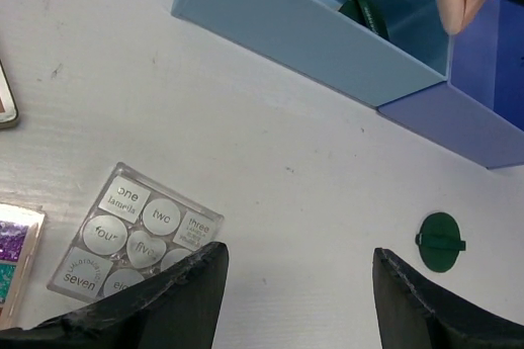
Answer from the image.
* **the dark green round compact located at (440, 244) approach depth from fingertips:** 11.8 cm
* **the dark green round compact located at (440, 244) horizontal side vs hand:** right
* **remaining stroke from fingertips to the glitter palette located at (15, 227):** 2.7 cm
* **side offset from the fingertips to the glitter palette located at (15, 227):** 13.3 cm left
